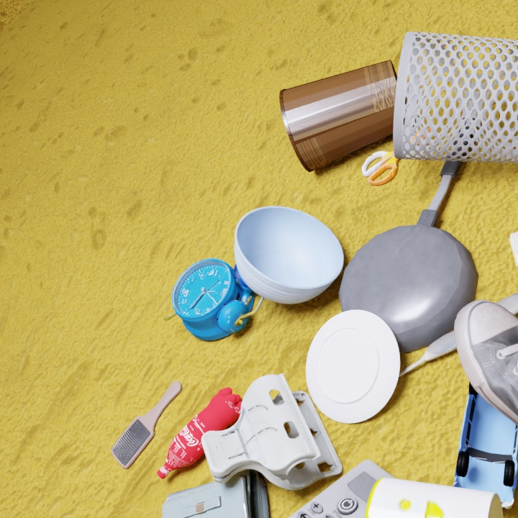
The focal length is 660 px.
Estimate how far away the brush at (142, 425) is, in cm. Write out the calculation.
Edges: (180, 382), (117, 462)
True span across the line of sight ≈ 14.1 cm
Apparent span = sqrt((180 - 117)^2 + (462 - 382)^2) = 102 px
Distance = focal length * true span / apparent span = 660 * 14.1 / 102 = 91.2 cm
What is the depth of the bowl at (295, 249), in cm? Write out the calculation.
Edges: (234, 255), (344, 255)
True span across the line of sight ≈ 14.9 cm
Apparent span = 344 - 234 = 110 px
Distance = focal length * true span / apparent span = 660 * 14.9 / 110 = 89.4 cm
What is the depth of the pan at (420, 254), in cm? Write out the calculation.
Edges: (459, 168), (339, 291)
True span across the line of sight ≈ 22.2 cm
Apparent span = sqrt((459 - 339)^2 + (291 - 168)^2) = 172 px
Distance = focal length * true span / apparent span = 660 * 22.2 / 172 = 85.2 cm
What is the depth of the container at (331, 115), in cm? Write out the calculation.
Edges: (282, 118), (395, 86)
True span across the line of sight ≈ 17.8 cm
Apparent span = sqrt((395 - 282)^2 + (118 - 86)^2) = 117 px
Distance = focal length * true span / apparent span = 660 * 17.8 / 117 = 100.4 cm
